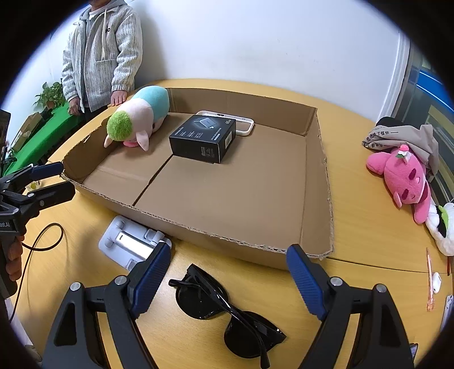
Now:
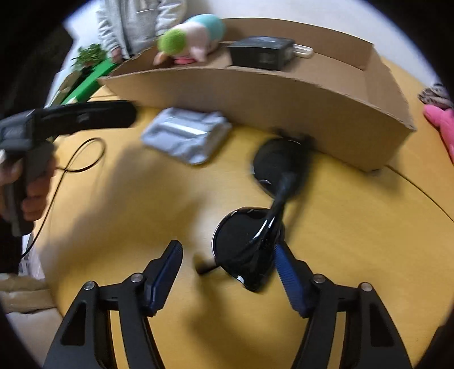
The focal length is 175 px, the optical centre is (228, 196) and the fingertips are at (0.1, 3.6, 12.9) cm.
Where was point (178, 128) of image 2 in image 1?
[128, 248]
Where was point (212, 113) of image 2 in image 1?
[155, 233]
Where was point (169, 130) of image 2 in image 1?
[122, 246]
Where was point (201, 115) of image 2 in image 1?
[146, 231]
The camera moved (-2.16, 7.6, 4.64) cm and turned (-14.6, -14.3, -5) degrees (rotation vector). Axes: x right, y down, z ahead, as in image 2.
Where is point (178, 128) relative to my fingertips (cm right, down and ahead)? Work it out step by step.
Same point in image 1: (128, 248)
Lens distortion: too large to triangulate
Depth by eye ≈ 17.0 cm
Right of the camera ≈ -5.3 cm
Down from the camera ≈ -7.2 cm
From the fingertips = (right, down, depth) - fingertips = (-5.3, -7.2, 17.0) - (0.1, 3.6, 12.9) = (-5.4, -10.8, 4.1) cm
Between the fingers? no
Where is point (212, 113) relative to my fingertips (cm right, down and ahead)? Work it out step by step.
Same point in image 1: (155, 233)
Lens distortion: too large to triangulate
Depth by eye ≈ 17.6 cm
Right of the camera ≈ -1.7 cm
Down from the camera ≈ -9.1 cm
From the fingertips = (right, down, depth) - fingertips = (-1.7, -9.1, 17.6) - (0.1, 3.6, 12.9) = (-1.8, -12.7, 4.7) cm
Between the fingers? no
